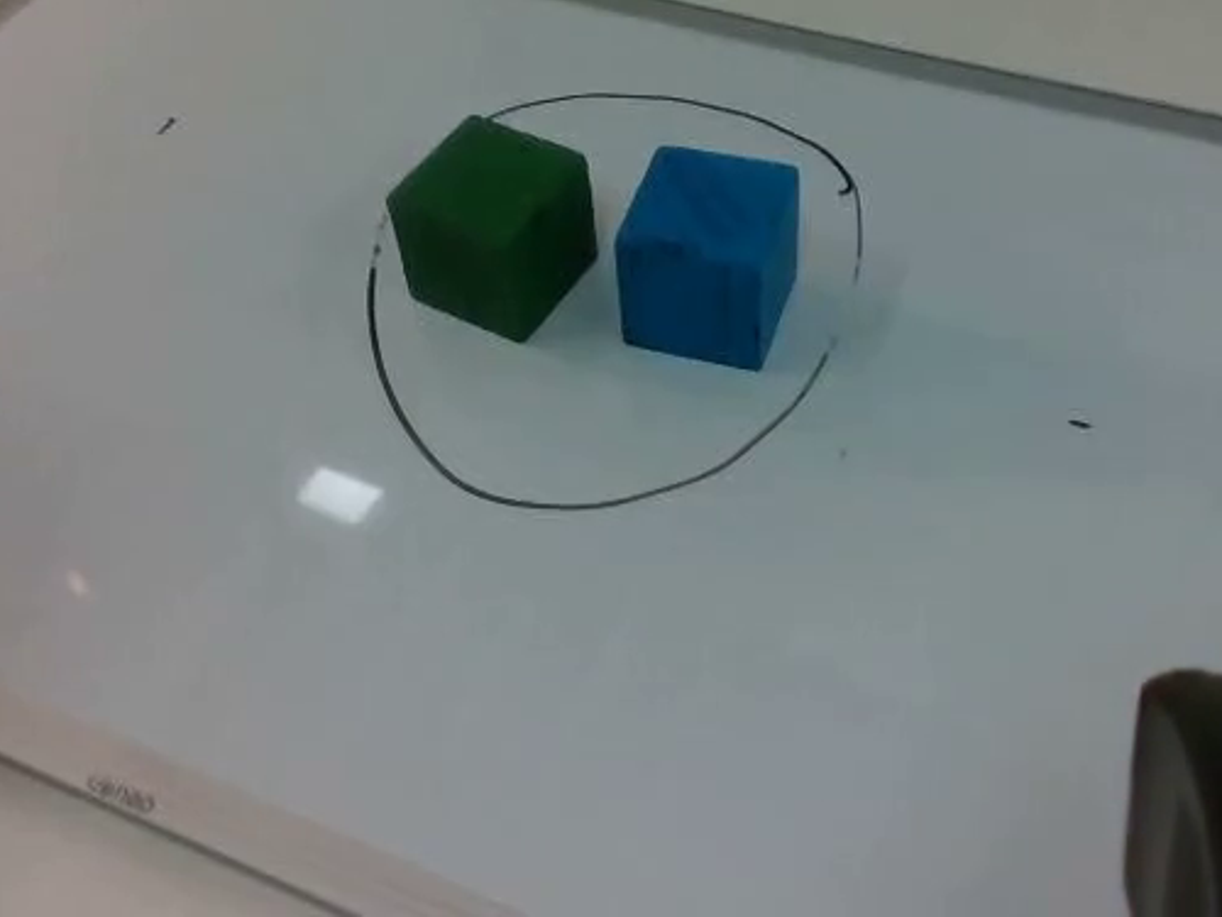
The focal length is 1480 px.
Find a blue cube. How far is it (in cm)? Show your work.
Location: (707, 255)
Endpoints: (689, 358), (723, 155)
Span in pixels = √((723 − 689)² + (358 − 155)²) = 206 px
Real span ≈ 6.9 cm
Depth = focal length × real span ÷ span in pixels = 1480 × 6.9 ÷ 206 = 49.6 cm
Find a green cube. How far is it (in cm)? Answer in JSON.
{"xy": [494, 223], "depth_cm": 48.4}
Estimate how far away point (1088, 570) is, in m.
0.446
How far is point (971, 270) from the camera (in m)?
0.532
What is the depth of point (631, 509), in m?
0.468
